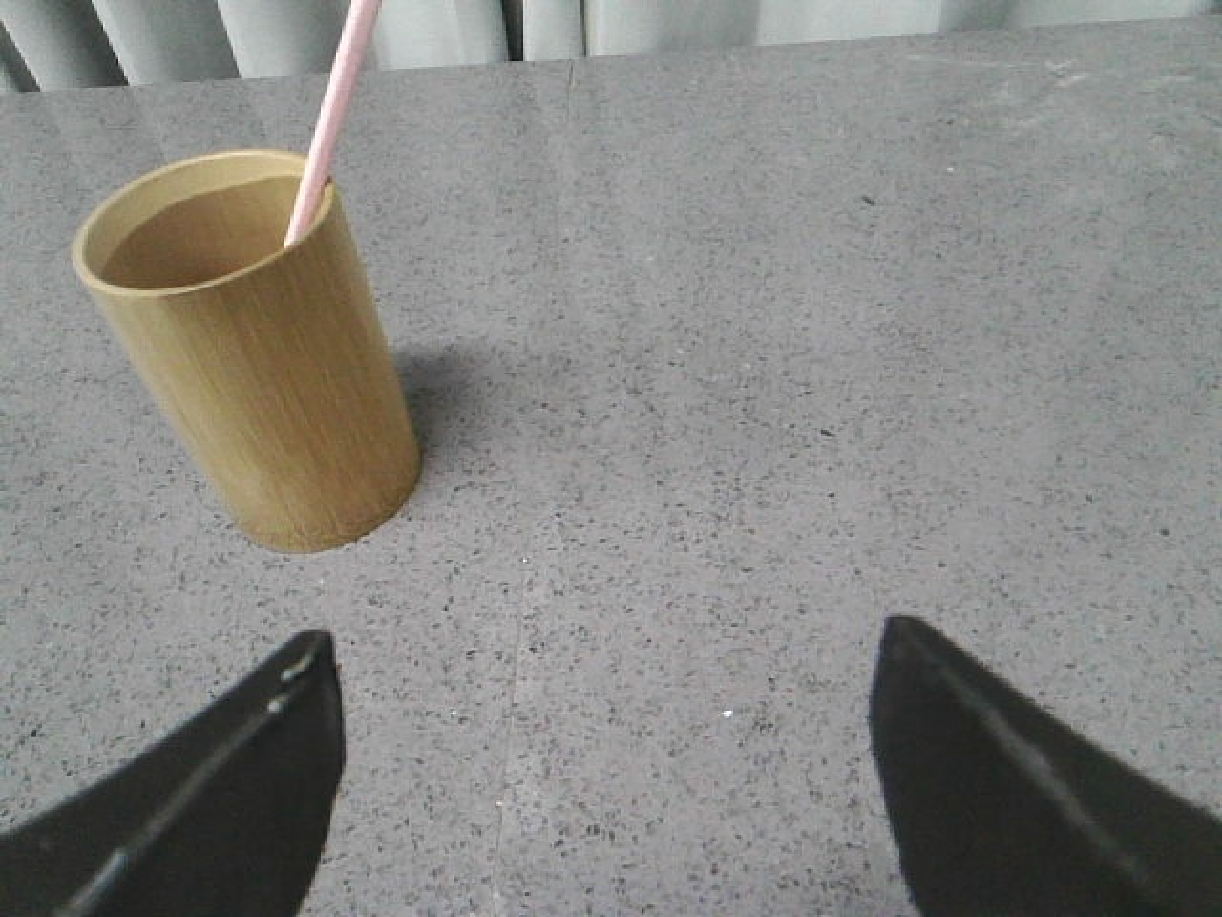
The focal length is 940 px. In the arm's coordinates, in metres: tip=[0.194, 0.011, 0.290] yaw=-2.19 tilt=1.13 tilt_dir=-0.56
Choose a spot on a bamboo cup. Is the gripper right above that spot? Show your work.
Bamboo cup: pixel (258, 352)
Going straight down, the gripper lands: below the image
Gap right in the image ≈ -0.120 m
Gap up in the image ≈ 0.163 m
Image right, in the arm's axes = (cos(yaw), sin(yaw)) = (cos(-2.19), sin(-2.19)) = (-0.580, -0.814)
Image up, in the arm's axes = (-sin(yaw), cos(yaw)) = (0.814, -0.580)
Move = gap right × image right + gap up × image up = -0.120 × (-0.580, -0.814) + 0.163 × (0.814, -0.580) = (0.202, 0.003) m
Target = tip + move = (0.194, 0.011) + (0.202, 0.003) = (0.396, 0.014) m
Length of the move = √(0.202² + 0.003²) = 0.202 m
Lined up (within 0.02 m)? 0.202 ≥ 0.02, so no
